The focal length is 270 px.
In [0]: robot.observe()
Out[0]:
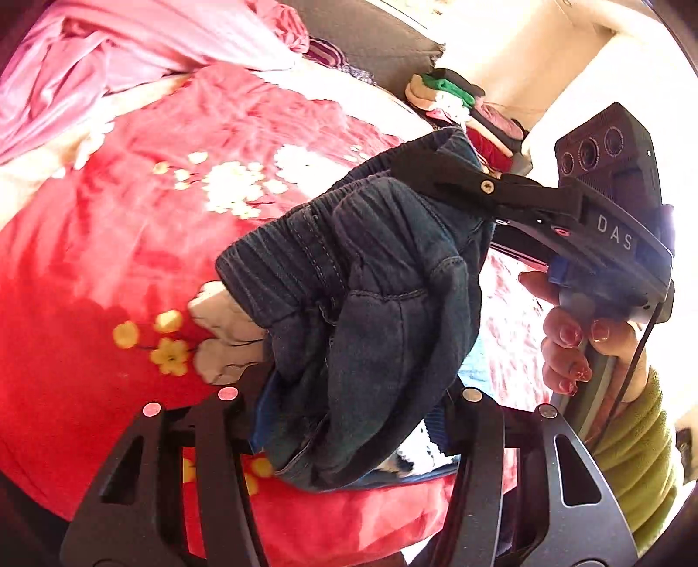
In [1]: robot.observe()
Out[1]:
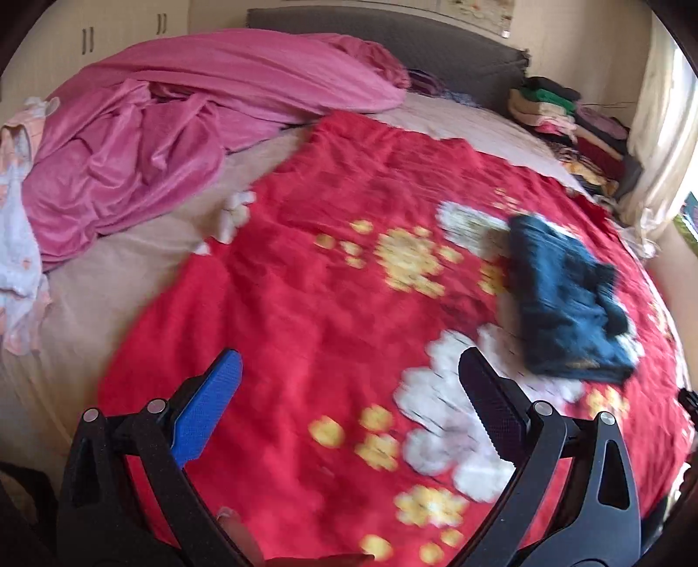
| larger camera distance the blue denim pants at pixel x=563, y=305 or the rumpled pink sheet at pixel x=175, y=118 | The rumpled pink sheet |
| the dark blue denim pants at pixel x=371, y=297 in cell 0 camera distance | 81 mm |
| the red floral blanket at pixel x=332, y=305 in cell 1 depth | 220 mm |
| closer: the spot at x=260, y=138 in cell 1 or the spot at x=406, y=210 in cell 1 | The spot at x=406, y=210 in cell 1 |
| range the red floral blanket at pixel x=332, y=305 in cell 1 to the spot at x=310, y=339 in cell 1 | 37 mm |
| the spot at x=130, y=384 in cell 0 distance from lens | 112 mm |
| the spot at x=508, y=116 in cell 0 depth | 1774 mm |
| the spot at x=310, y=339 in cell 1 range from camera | 195 mm |
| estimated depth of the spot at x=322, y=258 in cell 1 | 253 mm |
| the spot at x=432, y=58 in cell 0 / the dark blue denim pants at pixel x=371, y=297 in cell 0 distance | 2351 mm |
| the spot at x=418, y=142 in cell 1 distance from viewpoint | 514 mm |
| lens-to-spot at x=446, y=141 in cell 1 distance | 532 mm |
